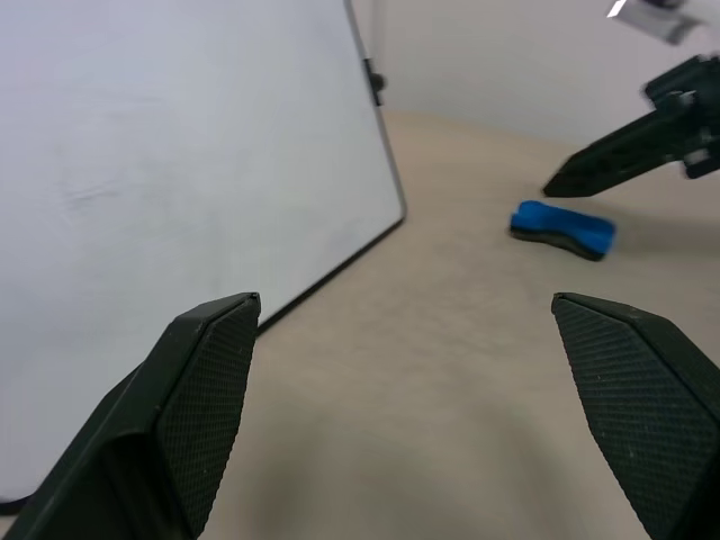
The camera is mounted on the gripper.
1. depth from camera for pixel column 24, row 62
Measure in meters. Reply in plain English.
The range from the camera to pixel column 24, row 62 is 0.135 meters.
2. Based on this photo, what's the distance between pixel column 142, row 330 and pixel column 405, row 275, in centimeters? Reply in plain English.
Pixel column 405, row 275 lies at a distance from pixel column 142, row 330 of about 15.5 centimeters.
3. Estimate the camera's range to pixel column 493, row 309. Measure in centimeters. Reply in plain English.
The range from the camera to pixel column 493, row 309 is 24.3 centimeters.
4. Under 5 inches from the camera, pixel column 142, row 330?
nope
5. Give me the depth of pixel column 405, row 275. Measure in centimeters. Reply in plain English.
Along the camera's viewing axis, pixel column 405, row 275 is 27.1 centimeters out.
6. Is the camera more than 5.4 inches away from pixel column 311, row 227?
yep
